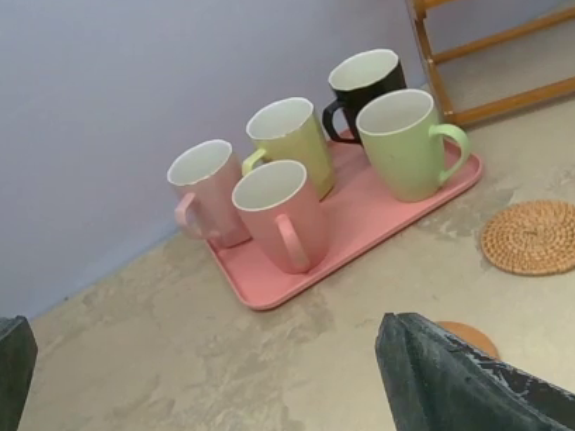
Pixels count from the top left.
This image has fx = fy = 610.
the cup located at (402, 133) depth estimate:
23.6 in
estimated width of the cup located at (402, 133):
3.2 in
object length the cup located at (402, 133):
4.5 in
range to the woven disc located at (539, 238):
21.9 in
